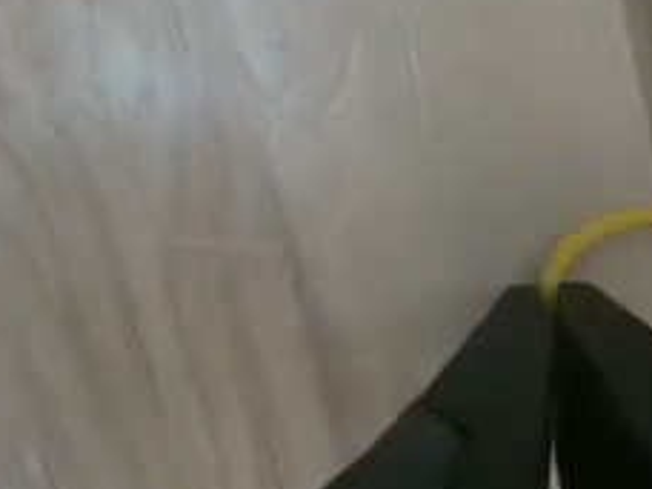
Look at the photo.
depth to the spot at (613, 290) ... 0.108 meters
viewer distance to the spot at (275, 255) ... 0.113 meters
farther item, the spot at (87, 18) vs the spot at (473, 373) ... The spot at (87, 18)
